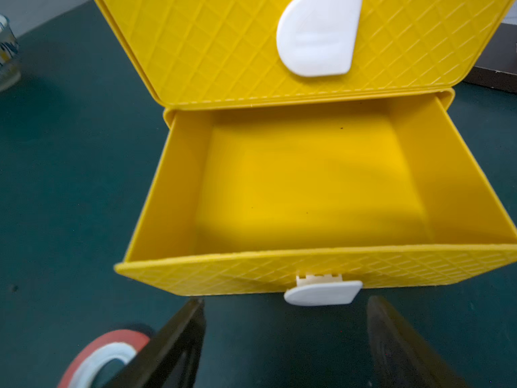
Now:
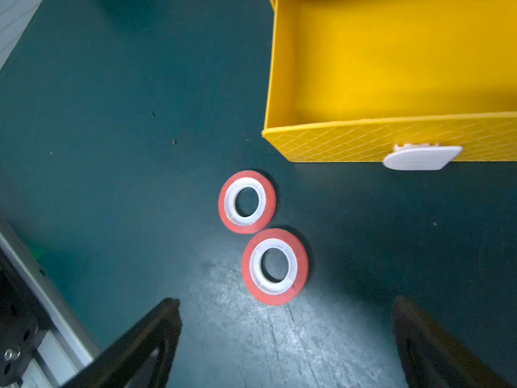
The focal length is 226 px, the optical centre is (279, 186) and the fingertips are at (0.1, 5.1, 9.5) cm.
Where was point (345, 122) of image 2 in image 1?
[225, 255]
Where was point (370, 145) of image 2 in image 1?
[268, 277]
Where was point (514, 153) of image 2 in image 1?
[416, 280]
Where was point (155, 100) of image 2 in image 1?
[7, 227]
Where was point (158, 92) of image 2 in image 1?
[16, 216]
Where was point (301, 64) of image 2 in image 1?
[207, 185]
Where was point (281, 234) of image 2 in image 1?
out of view
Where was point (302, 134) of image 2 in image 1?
[173, 269]
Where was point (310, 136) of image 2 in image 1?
[186, 271]
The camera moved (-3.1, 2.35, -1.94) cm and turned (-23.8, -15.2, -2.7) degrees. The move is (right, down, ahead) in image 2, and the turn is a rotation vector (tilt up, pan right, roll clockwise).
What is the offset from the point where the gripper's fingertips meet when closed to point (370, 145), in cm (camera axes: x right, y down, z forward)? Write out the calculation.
In image 1: (268, 277)
Lens distortion: small, but non-square pixels can throw off triangulation
Estimated depth ≈ 15.3 cm
Right of the camera ≈ 6.1 cm
Down from the camera ≈ -2.6 cm
From the fingertips = (right, down, depth) - fingertips = (6.1, -2.6, 15.3) - (0.1, 5.1, 9.5) = (6.0, -7.7, 5.8) cm
Would the fingertips close on that exact spot? no
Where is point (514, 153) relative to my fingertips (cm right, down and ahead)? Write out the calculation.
In image 1: (416, 280)
Lens distortion: small, but non-square pixels can throw off triangulation
Estimated depth ≈ 14.6 cm
Right of the camera ≈ 15.2 cm
Down from the camera ≈ -1.9 cm
From the fingertips = (right, down, depth) - fingertips = (15.2, -1.9, 14.6) - (0.1, 5.1, 9.5) = (15.1, -7.0, 5.1) cm
Would the fingertips close on that exact spot? no
